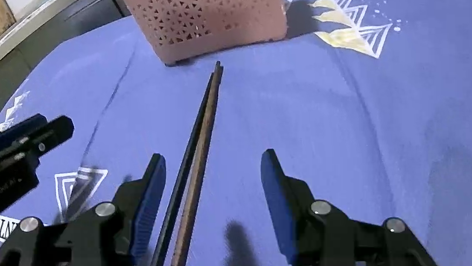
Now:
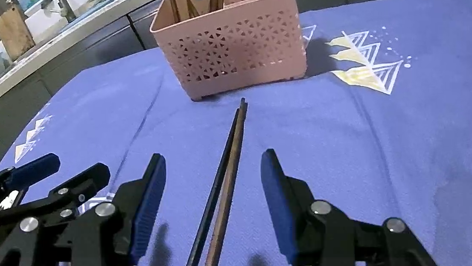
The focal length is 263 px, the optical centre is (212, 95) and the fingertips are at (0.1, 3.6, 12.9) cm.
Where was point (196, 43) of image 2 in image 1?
[167, 4]
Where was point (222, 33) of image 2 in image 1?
out of view
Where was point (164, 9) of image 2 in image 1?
out of view
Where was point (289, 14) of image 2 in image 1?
out of view
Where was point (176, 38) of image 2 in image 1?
[146, 0]
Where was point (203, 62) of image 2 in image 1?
[175, 24]
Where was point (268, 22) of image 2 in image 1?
out of view
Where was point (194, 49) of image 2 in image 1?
[165, 11]
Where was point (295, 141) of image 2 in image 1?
[275, 108]
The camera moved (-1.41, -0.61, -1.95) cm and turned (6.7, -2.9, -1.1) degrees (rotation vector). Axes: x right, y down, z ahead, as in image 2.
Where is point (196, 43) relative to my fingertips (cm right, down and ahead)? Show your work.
Match in image 1: (167, 4)
Lens distortion: too large to triangulate
Depth by eye ≈ 28.5 cm
Right of the camera = (x - centre x) × depth / focal length = (196 - 212) × 28.5 / 263 = -1.7 cm
Down from the camera = (y - centre y) × depth / focal length = (43 - 95) × 28.5 / 263 = -5.6 cm
Offset = (right, down, depth) - fingertips = (-1.7, -5.6, 28.5) - (0.1, 3.6, 12.9) = (-1.8, -9.2, 15.6) cm
Between the fingers? no
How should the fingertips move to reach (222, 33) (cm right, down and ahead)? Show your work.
Match in image 1: out of view, so can't triangulate
Depth by eye ≈ 27.3 cm
Right of the camera ≈ 1.0 cm
Down from the camera ≈ -6.6 cm
Offset = (right, down, depth) - fingertips = (1.0, -6.6, 27.3) - (0.1, 3.6, 12.9) = (0.9, -10.2, 14.4) cm
Between the fingers? no
